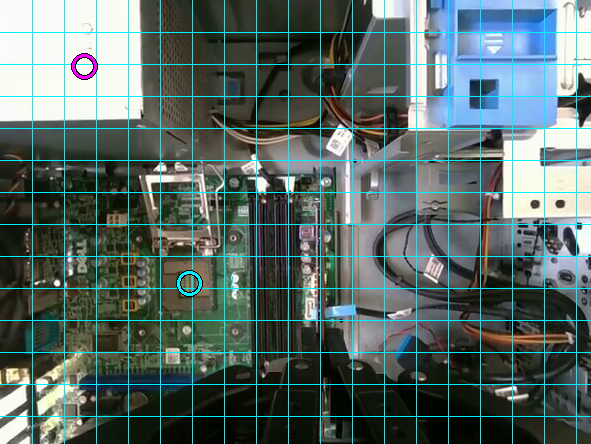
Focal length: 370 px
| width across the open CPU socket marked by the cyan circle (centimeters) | 4 |
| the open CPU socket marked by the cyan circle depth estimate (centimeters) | 29 |
